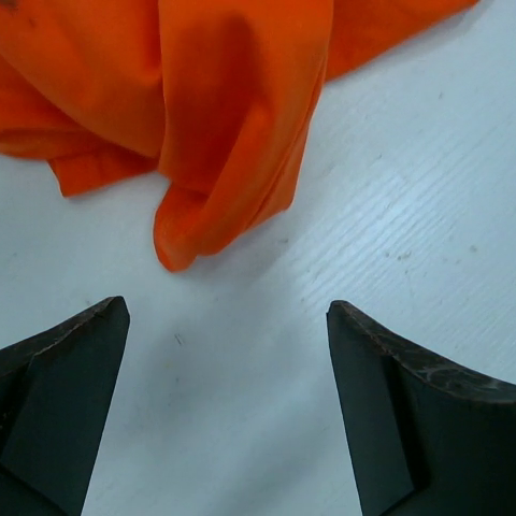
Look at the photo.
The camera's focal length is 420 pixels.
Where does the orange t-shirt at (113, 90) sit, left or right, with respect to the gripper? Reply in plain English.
left
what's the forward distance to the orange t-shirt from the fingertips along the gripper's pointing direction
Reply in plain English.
Roughly 38 mm ahead of the tips.
